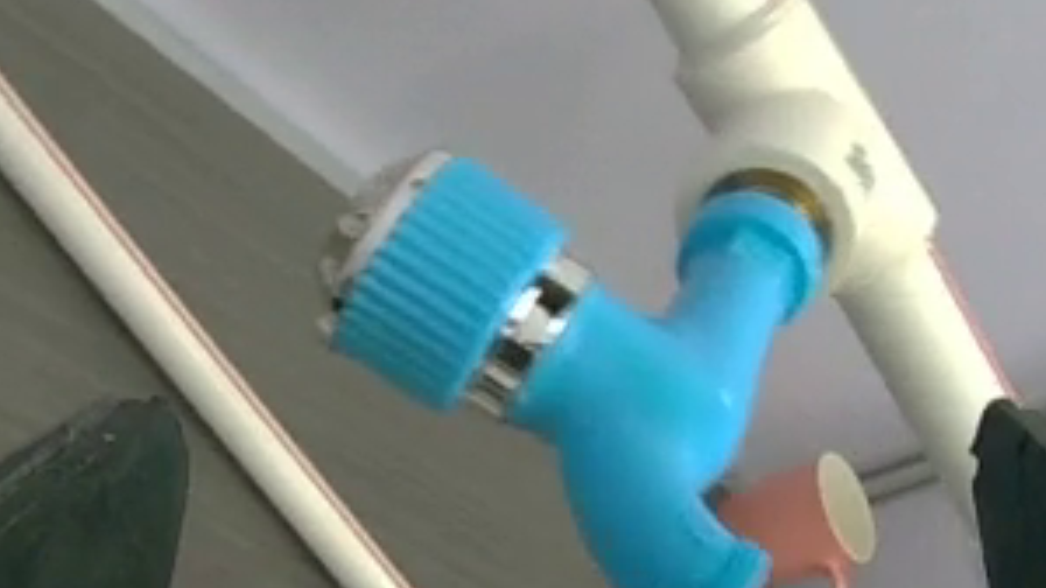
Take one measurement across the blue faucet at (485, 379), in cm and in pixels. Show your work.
Real span ≈ 6.3 cm
Opposite edges: (339, 352), (741, 428)
Span in the image = sqrt((741 - 339)^2 + (428 - 352)^2) = 409 px
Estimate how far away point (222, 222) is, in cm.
70.6
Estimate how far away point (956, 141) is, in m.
0.838
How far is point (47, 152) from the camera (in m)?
0.594
